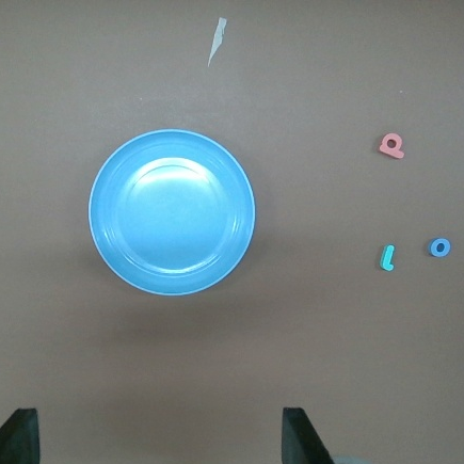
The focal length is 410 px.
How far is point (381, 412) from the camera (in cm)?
57.5
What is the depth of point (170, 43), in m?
0.477
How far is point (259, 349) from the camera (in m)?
0.553
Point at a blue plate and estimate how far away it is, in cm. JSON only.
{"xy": [174, 208], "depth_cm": 51.0}
